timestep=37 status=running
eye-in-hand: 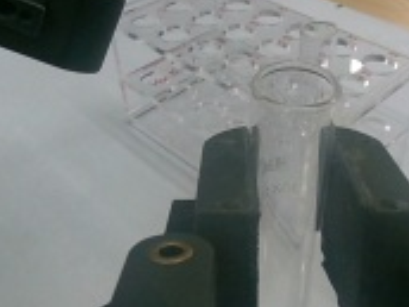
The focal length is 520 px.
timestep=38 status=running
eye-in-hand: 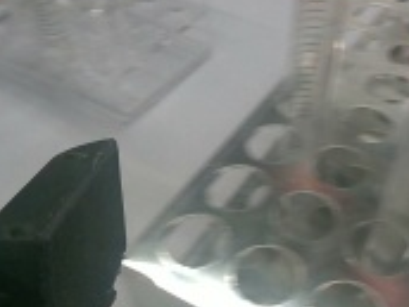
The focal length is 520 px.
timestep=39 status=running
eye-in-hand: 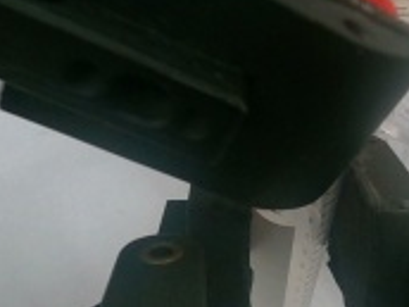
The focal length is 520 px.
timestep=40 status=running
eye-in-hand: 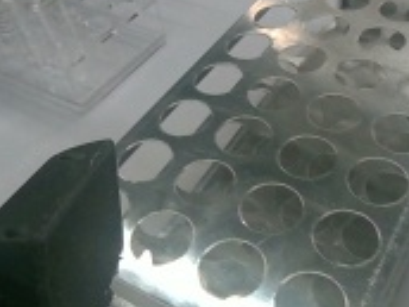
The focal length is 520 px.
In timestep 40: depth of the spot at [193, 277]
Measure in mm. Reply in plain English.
I'd estimate 142 millimeters.
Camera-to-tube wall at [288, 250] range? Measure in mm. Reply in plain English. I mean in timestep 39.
It's about 107 millimeters away.
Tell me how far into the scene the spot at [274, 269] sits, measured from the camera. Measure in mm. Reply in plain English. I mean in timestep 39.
It's roughly 112 millimeters from the lens.
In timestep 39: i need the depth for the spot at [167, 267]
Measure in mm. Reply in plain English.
Close to 79 millimeters.
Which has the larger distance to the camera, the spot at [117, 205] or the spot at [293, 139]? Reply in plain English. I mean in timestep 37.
The spot at [117, 205] is farther.
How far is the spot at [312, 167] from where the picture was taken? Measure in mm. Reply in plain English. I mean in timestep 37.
It's 88 millimeters away.
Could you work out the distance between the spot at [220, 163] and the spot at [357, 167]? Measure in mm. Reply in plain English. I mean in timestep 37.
Close to 24 millimeters.
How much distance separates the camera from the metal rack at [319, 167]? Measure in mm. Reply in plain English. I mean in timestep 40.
Approximately 161 millimeters.
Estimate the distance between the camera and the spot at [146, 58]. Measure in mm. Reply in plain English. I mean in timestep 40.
Roughly 341 millimeters.
